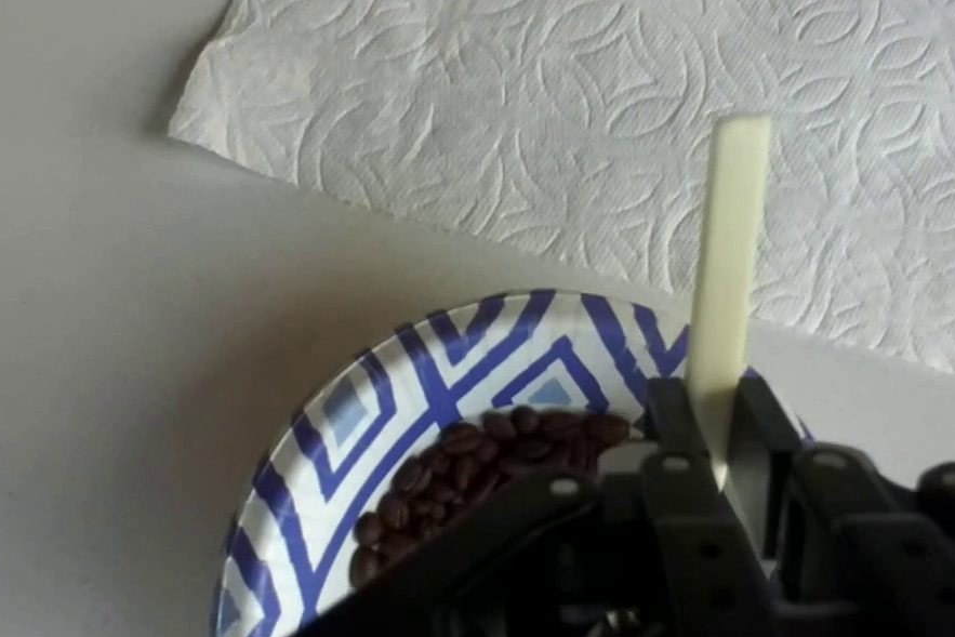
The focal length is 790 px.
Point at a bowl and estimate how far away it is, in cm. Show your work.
Pixel: (390, 412)
Endpoints: (215, 602), (612, 299)
Size in the image = sqrt((612 - 215)^2 + (602 - 299)^2) = 499 px
Actual size ≈ 11.4 cm
Distance from the camera = focal length * actual size / size in the image = 790 * 11.4 / 499 = 18.0 cm
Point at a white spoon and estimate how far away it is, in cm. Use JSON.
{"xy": [731, 240], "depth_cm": 15.3}
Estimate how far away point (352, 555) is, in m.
0.206
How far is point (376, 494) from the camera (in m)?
0.209
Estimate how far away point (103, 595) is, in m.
0.196
